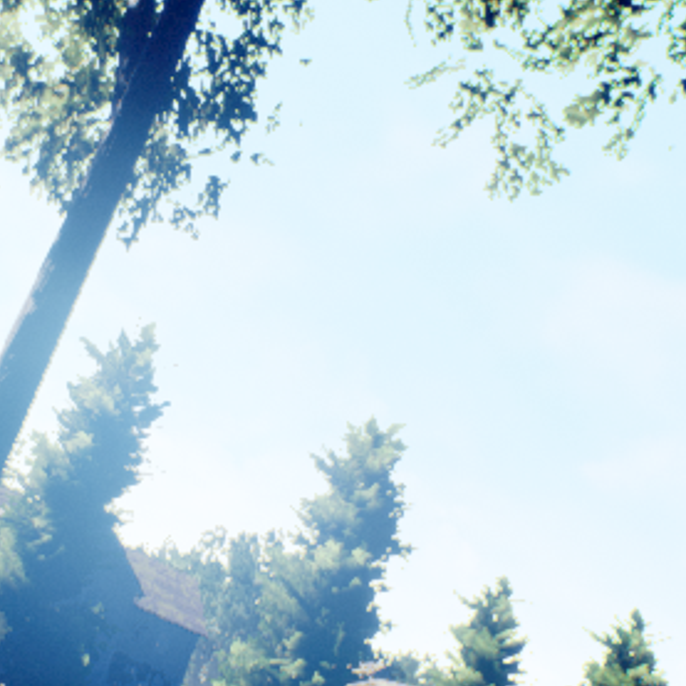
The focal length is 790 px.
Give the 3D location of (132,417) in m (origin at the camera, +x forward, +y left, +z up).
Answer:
(23.34, 6.51, -2.31)

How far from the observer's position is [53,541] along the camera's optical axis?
20570mm

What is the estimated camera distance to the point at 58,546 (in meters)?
21.0

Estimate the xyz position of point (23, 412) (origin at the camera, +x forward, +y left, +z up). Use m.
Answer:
(8.28, 3.58, -0.78)

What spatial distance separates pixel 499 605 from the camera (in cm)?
3108

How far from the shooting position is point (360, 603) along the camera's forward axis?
25.9m

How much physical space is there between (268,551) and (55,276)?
19728mm

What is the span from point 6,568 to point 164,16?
17544 mm

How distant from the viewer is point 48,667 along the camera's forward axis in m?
20.3

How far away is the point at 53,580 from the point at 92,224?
1547 centimetres

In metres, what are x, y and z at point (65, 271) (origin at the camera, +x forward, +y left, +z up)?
(8.76, 3.23, 0.82)

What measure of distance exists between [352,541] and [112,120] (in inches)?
772

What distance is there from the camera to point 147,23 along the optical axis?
10941mm

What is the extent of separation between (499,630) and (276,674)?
10.4 m

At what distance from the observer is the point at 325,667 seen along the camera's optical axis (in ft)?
80.0

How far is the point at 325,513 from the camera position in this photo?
2708cm

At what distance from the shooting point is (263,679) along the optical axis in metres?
24.3
